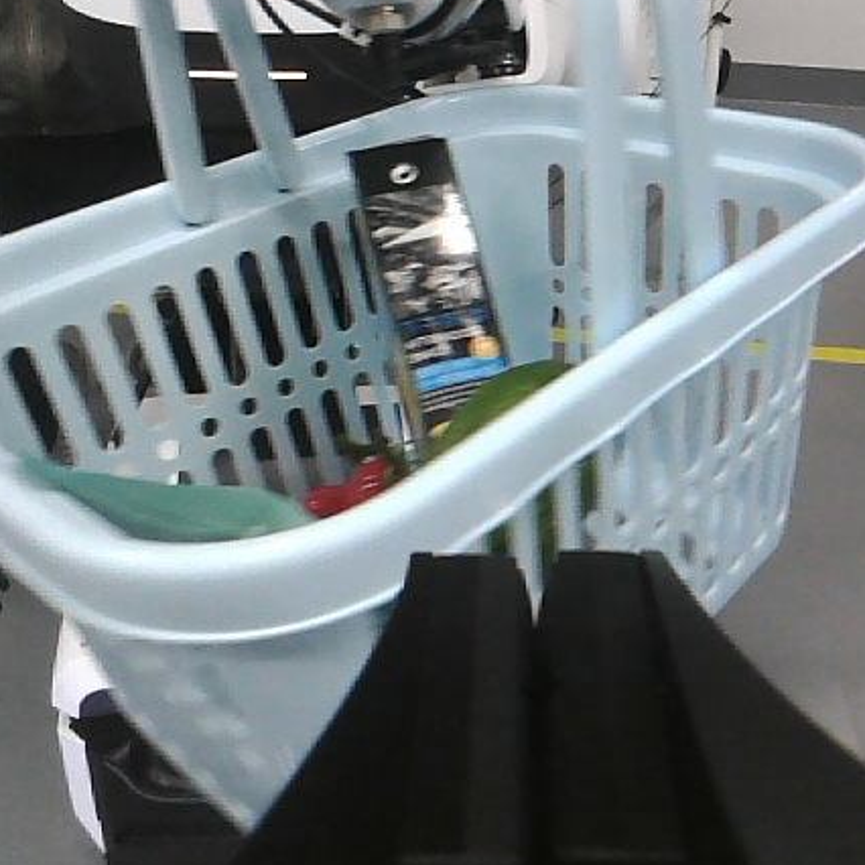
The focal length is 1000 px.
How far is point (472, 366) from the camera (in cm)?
42.6
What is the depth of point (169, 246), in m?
0.358
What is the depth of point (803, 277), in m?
0.306
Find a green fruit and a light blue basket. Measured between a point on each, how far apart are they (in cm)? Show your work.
Green fruit: pixel (151, 510), depth ≈ 26.4 cm
Light blue basket: pixel (281, 293), depth ≈ 40.1 cm
Gap in the image plane ≈ 6.6 cm
Depth gap = 40.1 − 26.4 = 13.7 cm
Total distance = √(gap in the image plane² + depth gap²) = √(6.6² + 13.7²) = 15.2 cm
